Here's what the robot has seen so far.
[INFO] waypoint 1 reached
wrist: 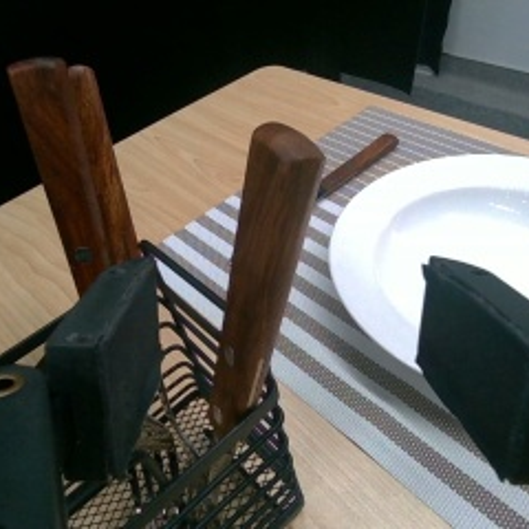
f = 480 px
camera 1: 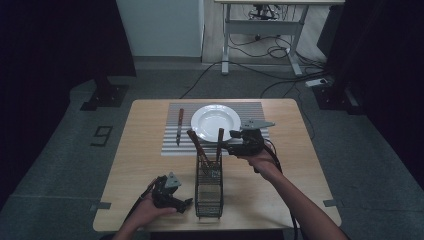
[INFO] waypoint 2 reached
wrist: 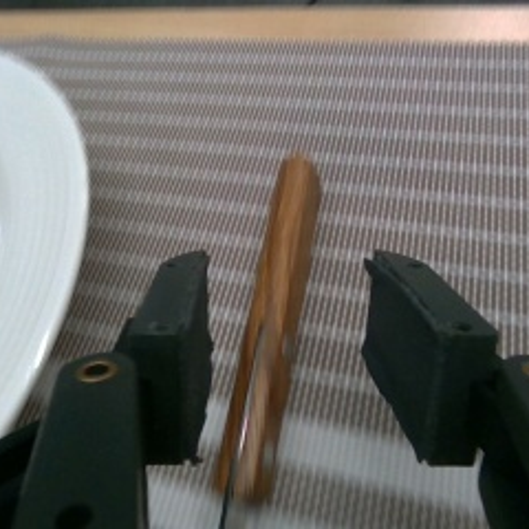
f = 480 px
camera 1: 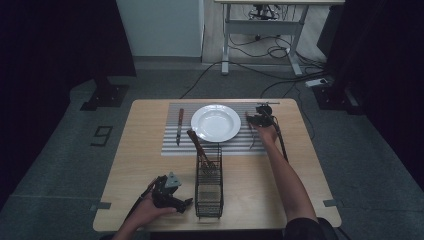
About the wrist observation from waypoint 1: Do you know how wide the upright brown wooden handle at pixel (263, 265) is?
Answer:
The breadth of the upright brown wooden handle at pixel (263, 265) is about 1.5 cm.
